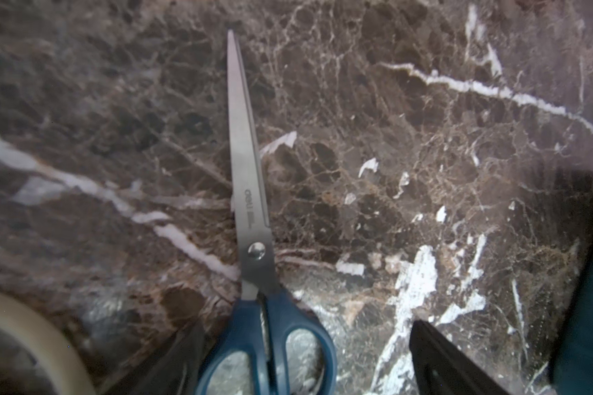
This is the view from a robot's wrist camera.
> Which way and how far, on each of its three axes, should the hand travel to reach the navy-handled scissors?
Left: 0.027 m, then down: 0.002 m, then back: 0.001 m.
